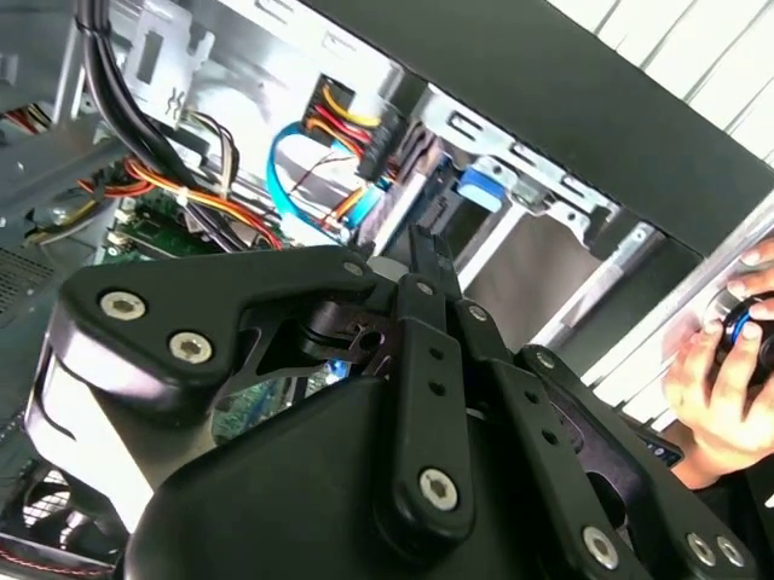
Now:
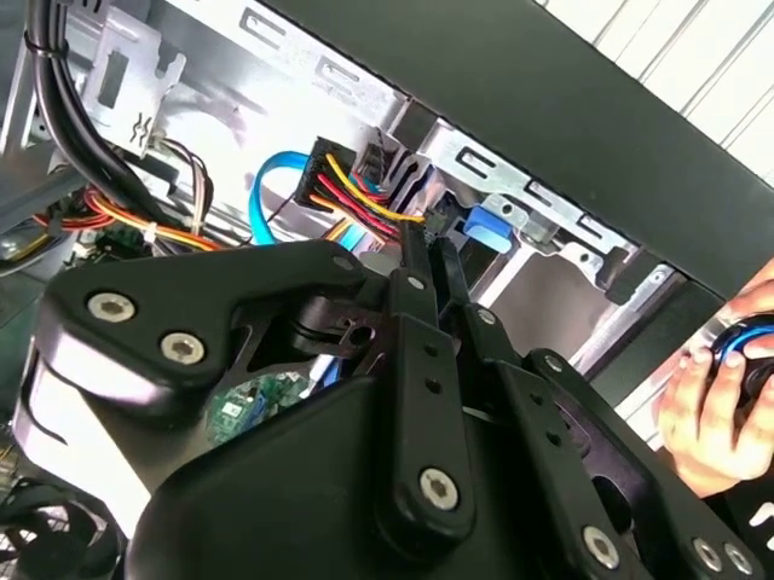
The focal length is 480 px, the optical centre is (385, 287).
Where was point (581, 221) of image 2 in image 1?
[564, 181]
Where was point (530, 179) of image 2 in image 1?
[514, 141]
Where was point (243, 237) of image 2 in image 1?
[268, 206]
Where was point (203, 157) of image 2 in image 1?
[231, 129]
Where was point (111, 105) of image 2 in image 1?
[148, 81]
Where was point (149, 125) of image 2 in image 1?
[182, 99]
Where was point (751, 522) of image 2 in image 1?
[767, 504]
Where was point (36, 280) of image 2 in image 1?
[84, 245]
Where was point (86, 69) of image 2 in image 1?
[126, 48]
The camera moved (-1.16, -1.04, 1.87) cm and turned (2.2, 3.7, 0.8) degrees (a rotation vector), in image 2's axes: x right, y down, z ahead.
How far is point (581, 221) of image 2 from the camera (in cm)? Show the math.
Same point in image 1: (564, 181)
Lens distortion: small
Corrected for the turn = (564, 181) rotated by (-2.2, -3.7, -0.8) degrees = (527, 200)
Parallax in x = 527 - 581 = -54 px
Pixels from centre = 527 - 385 = 142 px
Depth = (focal length * move right - pixels from centre * move ahead) / parallax = (480 * (-1.16) - 142 * 1.87) / (-54) = (-556.8 - 265.54) / (-54) = -822.34 / (-54) = 15.2 cm
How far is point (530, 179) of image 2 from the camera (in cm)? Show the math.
Same point in image 1: (514, 141)
Lens distortion: small
Corrected for the turn = (514, 141) rotated by (-2.2, -3.7, -0.8) degrees = (478, 161)
Parallax in x = 478 - 530 = -52 px
Pixels from centre = 478 - 385 = 93 px
Depth = (focal length * move right - pixels from centre * move ahead) / parallax = (480 * (-1.16) - 93 * 1.87) / (-52) = (-556.8 - 173.91) / (-52) = -730.71 / (-52) = 14.1 cm
